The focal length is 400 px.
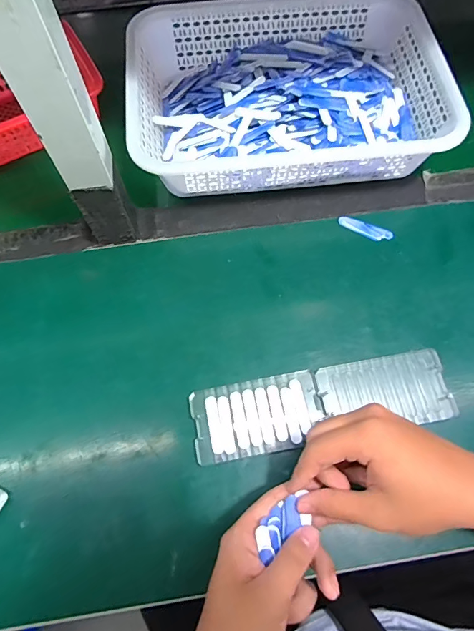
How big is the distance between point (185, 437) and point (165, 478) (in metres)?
0.039

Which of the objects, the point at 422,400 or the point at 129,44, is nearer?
the point at 422,400

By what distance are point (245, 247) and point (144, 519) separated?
0.289m

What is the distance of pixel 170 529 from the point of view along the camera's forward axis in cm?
34.8

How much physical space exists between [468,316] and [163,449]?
1.111 feet

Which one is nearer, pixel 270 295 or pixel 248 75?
pixel 270 295

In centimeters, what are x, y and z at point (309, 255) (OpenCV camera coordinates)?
(8.1, -6.7, 44.4)

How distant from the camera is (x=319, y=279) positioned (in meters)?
0.435

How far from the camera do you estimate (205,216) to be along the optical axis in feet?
1.541

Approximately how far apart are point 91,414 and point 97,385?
0.028 meters

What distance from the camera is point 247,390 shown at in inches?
15.09

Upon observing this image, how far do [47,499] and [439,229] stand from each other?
494mm

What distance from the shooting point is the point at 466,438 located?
0.371m

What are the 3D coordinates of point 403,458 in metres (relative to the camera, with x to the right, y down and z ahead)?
(0.110, 0.095, 0.265)

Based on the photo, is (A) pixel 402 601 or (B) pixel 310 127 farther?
(B) pixel 310 127

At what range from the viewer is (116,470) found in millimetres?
368

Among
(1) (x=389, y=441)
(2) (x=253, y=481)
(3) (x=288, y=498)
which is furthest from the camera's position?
(2) (x=253, y=481)

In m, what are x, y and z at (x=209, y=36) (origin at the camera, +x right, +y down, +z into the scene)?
(-0.036, -0.366, 0.523)

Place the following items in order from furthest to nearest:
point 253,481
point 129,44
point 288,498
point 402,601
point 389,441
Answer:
point 129,44
point 402,601
point 253,481
point 288,498
point 389,441

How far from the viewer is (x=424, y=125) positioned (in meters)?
0.474

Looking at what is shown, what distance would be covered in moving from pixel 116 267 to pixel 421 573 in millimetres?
462

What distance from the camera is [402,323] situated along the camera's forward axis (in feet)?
1.369

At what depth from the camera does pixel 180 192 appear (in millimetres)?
460
